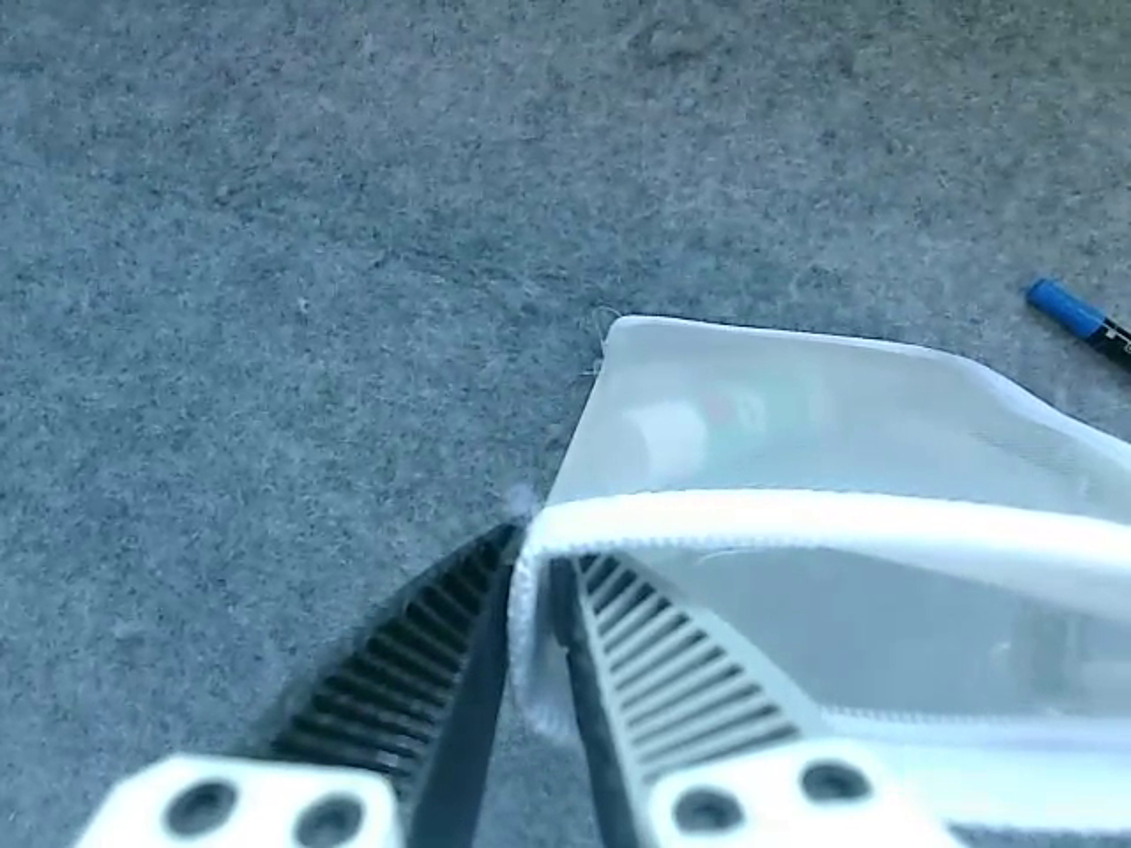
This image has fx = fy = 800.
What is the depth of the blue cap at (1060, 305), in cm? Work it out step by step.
Actual size ~ 2.7 cm
Opposite edges: (1033, 286), (1097, 330)
Size in the image = sqrt((1097 - 1033)**2 + (330 - 286)**2) = 78 px
Distance from the camera = focal length * actual size / size in the image = 800 * 2.7 / 78 = 27.7 cm
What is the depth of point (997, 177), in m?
0.298
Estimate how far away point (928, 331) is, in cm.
29.1
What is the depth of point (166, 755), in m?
0.274
